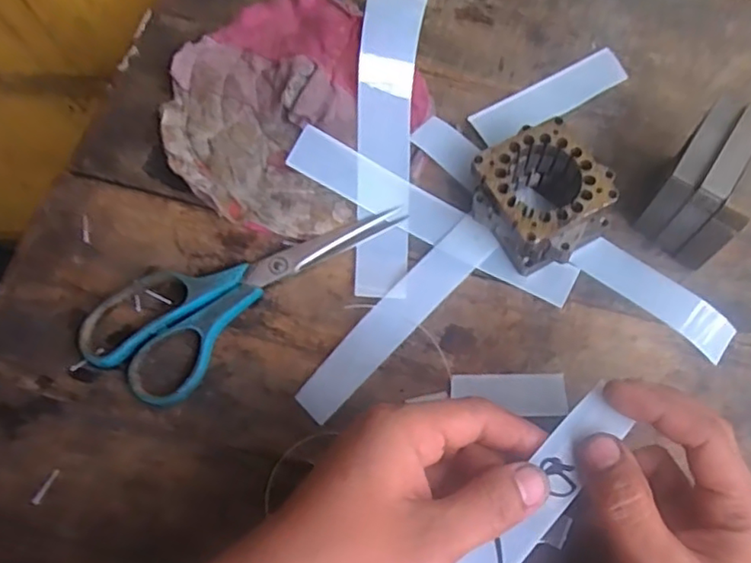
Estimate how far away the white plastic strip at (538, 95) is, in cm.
41.5
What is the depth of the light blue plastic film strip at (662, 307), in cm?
38.2
